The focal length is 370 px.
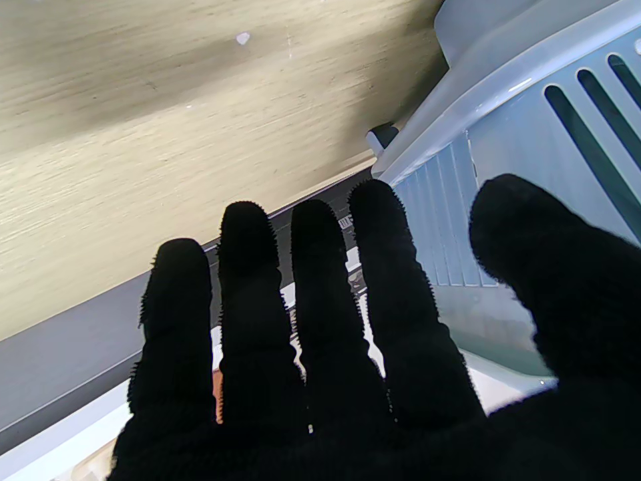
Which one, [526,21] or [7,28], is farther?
[526,21]

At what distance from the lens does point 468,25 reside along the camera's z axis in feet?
0.636

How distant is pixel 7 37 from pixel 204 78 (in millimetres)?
73

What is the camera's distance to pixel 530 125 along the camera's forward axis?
0.174 m

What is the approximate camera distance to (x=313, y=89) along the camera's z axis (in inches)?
8.96

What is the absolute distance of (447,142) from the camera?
211mm

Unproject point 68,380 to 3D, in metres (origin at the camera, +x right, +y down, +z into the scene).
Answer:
(-0.315, 0.175, 0.461)

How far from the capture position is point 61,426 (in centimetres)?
45.0

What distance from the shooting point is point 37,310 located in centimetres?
39.2

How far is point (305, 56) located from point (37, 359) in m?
0.499

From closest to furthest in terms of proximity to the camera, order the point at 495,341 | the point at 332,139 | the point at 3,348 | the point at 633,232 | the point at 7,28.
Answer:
the point at 7,28 < the point at 633,232 < the point at 495,341 < the point at 332,139 < the point at 3,348

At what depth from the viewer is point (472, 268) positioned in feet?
0.738

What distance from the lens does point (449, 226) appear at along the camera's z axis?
9.76 inches

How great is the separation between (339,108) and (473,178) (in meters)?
0.118

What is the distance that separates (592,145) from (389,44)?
0.416 feet

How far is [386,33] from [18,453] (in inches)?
22.94

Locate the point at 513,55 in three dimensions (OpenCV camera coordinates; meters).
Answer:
(0.092, -0.088, 0.170)

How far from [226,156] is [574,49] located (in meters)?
0.206

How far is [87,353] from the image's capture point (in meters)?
0.473

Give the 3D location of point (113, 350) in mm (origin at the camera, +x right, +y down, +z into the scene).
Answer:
(-271, 144, 483)

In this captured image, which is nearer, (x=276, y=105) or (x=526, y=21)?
(x=526, y=21)

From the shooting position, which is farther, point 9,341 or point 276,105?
point 9,341

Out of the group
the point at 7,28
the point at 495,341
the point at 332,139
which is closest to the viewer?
the point at 7,28
